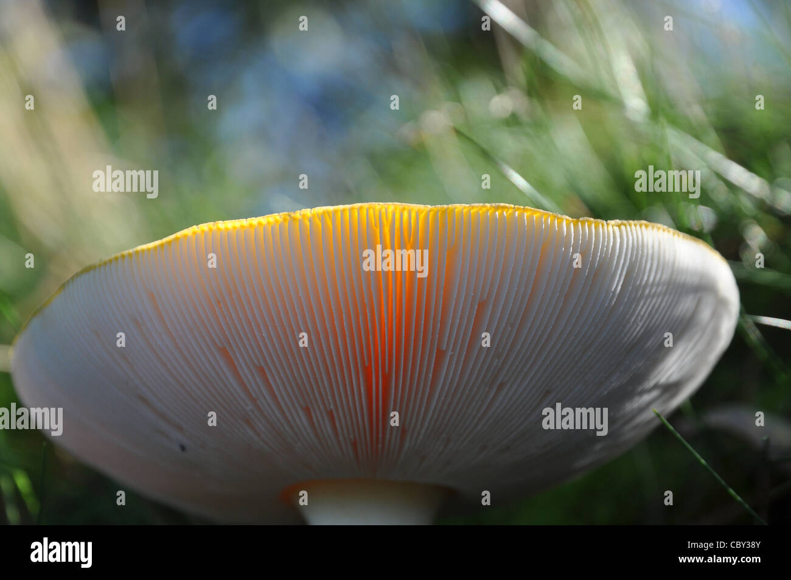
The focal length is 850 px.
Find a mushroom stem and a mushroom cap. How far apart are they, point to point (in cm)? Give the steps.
Mushroom stem: at (370, 501), depth ≈ 14.9 cm
Mushroom cap: at (372, 353), depth ≈ 12.4 cm
Gap in the image plane ≈ 2.8 cm
Depth gap = 14.9 − 12.4 = 2.5 cm
Total distance = √(gap in the image plane² + depth gap²) = √(2.8² + 2.5²) = 3.8 cm
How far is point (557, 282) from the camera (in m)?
0.117
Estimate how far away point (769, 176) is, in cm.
18.5
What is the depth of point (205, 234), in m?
0.114
